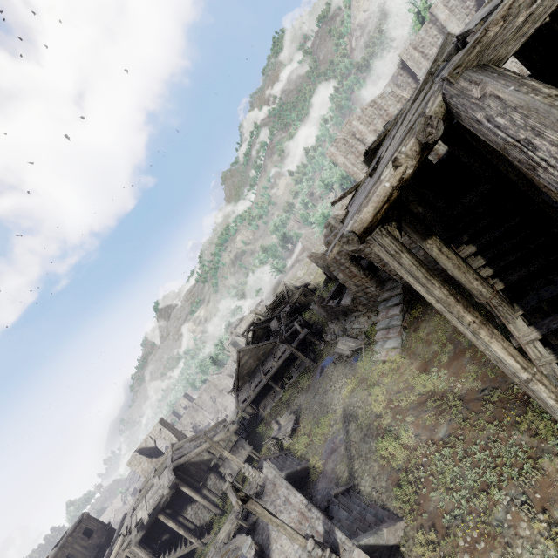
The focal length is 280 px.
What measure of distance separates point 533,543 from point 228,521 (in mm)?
15756

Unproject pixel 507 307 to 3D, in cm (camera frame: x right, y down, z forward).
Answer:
(541, 67, 659)

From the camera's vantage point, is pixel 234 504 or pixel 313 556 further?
pixel 313 556

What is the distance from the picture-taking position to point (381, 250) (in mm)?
4691

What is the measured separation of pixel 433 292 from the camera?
470 centimetres

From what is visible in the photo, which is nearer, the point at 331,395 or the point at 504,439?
the point at 504,439

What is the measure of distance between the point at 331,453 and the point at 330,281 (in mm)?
28074

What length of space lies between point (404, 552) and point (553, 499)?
5.18m

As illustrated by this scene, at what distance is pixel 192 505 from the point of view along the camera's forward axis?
956 inches

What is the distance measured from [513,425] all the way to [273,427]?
19.0m

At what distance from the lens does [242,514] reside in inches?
685

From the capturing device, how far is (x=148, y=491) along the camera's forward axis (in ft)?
84.1

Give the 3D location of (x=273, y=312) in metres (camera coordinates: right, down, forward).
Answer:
(-1.26, 7.49, 62.25)

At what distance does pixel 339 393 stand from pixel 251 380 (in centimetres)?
1430

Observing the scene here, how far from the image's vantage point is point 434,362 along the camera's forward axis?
50.7 feet

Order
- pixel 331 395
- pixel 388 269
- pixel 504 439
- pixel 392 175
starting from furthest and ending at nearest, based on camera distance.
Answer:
pixel 331 395
pixel 388 269
pixel 504 439
pixel 392 175

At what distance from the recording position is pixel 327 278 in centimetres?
4278

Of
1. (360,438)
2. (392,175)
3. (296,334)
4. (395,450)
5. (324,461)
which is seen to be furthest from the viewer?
(296,334)

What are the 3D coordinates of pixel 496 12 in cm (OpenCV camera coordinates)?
(217, -266, 278)

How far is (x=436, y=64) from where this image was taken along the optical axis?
4.11 meters

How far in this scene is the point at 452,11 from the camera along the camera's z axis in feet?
96.2

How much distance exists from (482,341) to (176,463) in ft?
92.6
